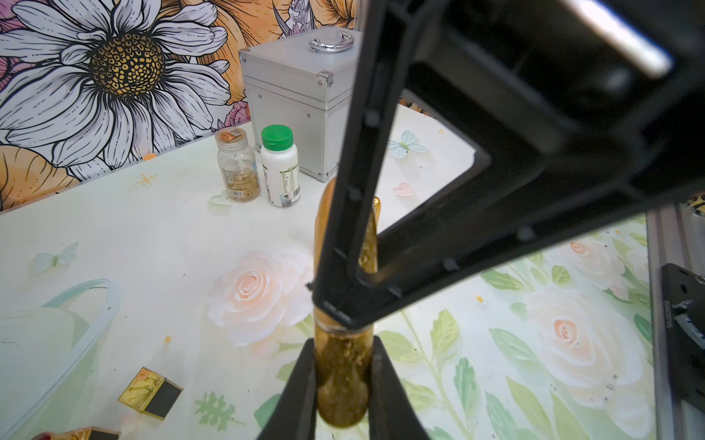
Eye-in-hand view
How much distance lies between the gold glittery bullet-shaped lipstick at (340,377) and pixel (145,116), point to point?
551 mm
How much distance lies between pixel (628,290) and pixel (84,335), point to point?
647 mm
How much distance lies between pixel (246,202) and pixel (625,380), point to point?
499 mm
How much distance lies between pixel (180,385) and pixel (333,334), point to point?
242 mm
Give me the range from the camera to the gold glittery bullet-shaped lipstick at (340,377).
73 mm
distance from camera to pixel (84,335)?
248 mm
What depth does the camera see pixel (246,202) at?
388 mm
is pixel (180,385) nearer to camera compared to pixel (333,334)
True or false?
False
